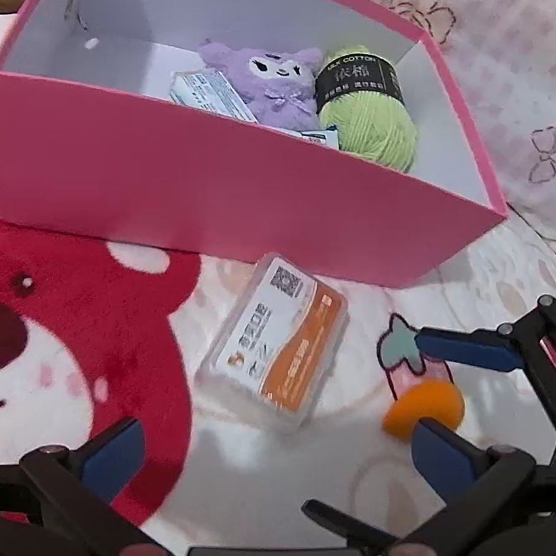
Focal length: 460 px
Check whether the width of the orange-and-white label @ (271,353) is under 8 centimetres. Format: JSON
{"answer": true}
